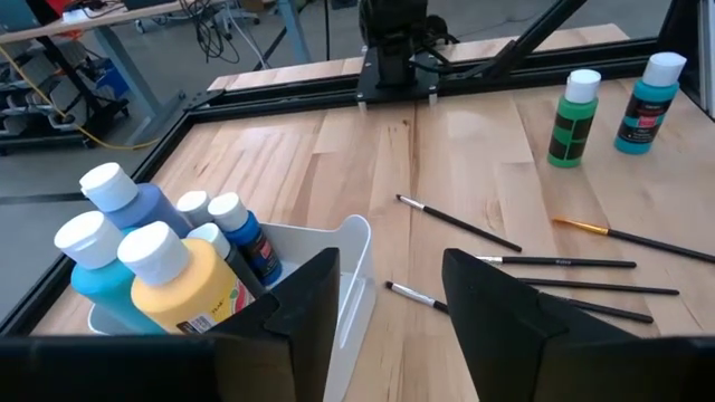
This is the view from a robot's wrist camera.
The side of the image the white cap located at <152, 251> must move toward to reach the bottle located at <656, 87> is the right.
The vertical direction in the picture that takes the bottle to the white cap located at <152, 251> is down.
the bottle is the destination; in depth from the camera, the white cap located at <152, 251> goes farther
